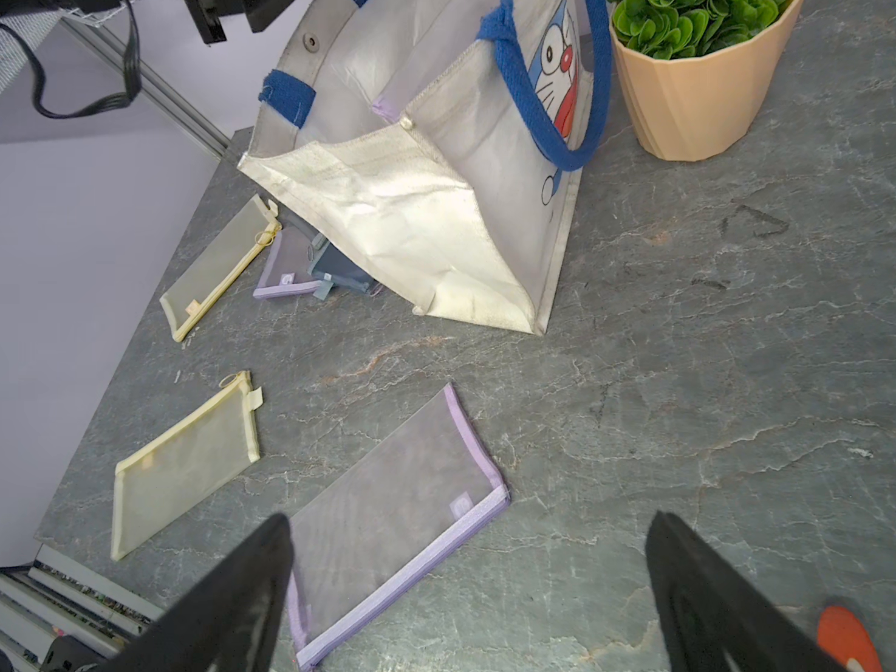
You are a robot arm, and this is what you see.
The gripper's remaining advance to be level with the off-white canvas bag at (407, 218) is 9.8 in.
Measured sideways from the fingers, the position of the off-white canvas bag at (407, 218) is 1.9 in left.
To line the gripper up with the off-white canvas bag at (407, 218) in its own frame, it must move 0.2 in up.
